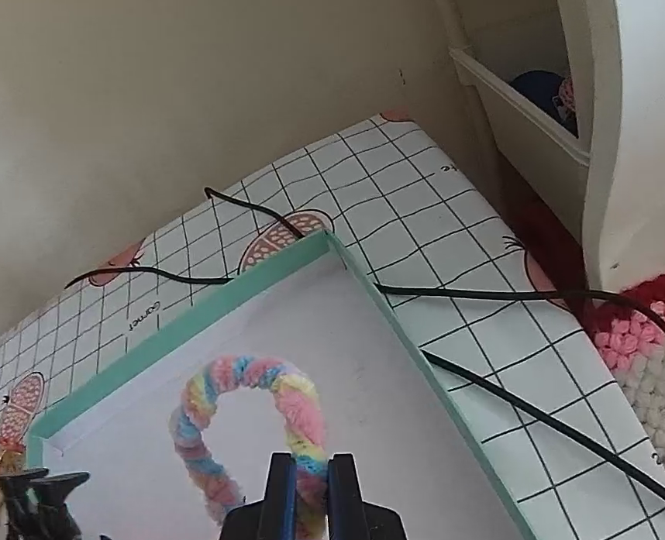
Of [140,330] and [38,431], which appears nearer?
[38,431]

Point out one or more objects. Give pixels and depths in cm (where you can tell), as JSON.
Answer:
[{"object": "pastel braided hair ring", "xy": [251, 424]}, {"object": "black cable", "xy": [563, 428]}, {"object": "tray", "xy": [181, 338], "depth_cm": 25.4}]

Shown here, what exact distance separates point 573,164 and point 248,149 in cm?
29.0

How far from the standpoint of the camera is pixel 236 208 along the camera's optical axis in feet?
1.19

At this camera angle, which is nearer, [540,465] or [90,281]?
[540,465]

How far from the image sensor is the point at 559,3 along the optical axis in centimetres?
18.6

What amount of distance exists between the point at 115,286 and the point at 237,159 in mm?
166

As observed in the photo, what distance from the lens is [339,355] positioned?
0.23m

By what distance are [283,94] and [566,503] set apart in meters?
0.39

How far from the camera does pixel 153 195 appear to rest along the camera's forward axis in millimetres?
444

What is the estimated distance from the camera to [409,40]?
39.8cm

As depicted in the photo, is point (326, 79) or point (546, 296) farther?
point (326, 79)

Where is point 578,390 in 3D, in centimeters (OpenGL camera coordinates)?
(10.3, -4.6, -17.5)

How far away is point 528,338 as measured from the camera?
7.86 inches

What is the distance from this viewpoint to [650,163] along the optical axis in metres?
0.14

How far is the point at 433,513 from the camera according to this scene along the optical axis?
0.530ft

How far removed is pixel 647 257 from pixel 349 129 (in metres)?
0.25

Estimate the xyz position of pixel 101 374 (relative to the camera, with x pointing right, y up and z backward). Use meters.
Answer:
(-0.134, -0.058, -0.249)
